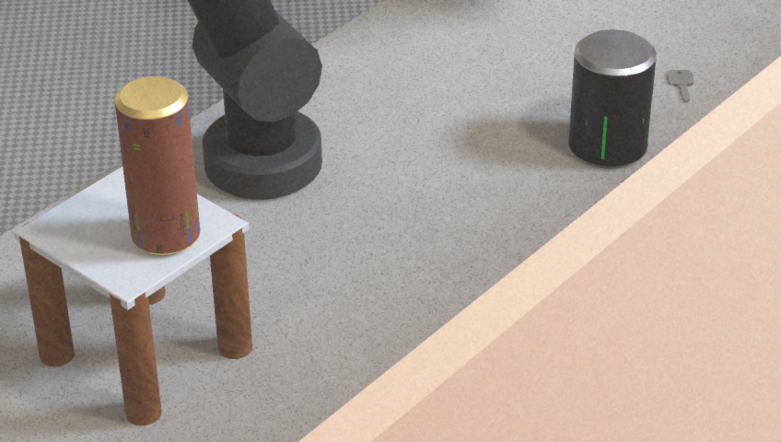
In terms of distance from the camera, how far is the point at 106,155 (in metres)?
2.987

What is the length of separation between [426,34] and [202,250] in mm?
559

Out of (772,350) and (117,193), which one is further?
(117,193)

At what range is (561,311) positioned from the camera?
736mm

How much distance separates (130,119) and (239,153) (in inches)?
13.77

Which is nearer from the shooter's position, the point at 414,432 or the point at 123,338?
the point at 414,432

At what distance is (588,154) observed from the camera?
5.554 ft

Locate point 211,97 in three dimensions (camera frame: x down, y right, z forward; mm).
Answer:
(-211, -305, 3117)

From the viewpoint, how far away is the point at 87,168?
2.957m

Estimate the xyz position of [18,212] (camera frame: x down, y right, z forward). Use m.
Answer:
(-0.014, -0.583, 2.869)

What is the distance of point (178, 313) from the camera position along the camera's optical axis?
60.73 inches

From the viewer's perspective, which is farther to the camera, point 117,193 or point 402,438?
point 117,193

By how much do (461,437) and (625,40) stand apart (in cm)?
100.5

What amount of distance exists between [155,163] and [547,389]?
0.638 m

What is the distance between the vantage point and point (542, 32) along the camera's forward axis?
188.5cm

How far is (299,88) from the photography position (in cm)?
161.7

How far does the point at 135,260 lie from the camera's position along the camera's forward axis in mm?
1393

